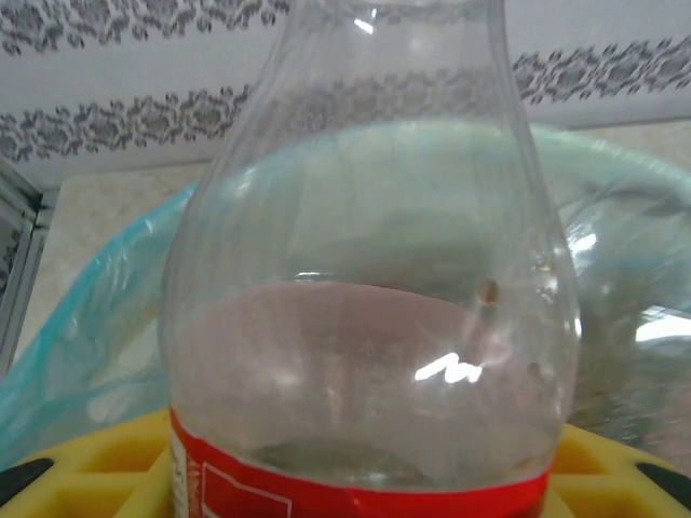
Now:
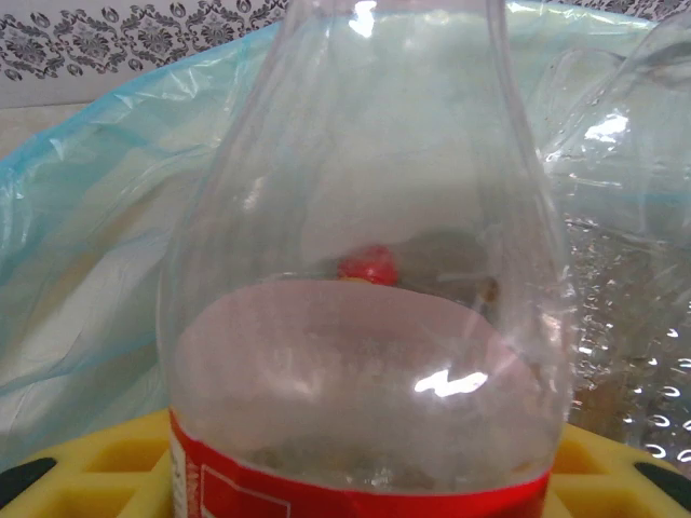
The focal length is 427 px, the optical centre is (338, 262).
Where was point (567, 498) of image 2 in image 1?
on the gripper
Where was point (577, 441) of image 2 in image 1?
on the gripper
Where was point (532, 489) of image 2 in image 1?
on the gripper
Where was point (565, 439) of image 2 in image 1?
on the gripper
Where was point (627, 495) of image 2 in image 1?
on the gripper
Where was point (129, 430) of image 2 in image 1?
on the gripper
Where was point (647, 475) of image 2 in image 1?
on the gripper
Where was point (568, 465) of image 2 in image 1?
on the gripper
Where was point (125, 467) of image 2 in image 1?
on the gripper
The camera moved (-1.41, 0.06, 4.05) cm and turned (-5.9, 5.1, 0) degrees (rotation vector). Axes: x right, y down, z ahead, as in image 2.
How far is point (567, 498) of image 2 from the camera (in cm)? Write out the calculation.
Match in image 1: it moves with the camera, so can't triangulate
Depth ≈ 5.7 cm
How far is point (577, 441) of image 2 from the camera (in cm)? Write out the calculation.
Match in image 1: it moves with the camera, so can't triangulate
Depth ≈ 6.9 cm
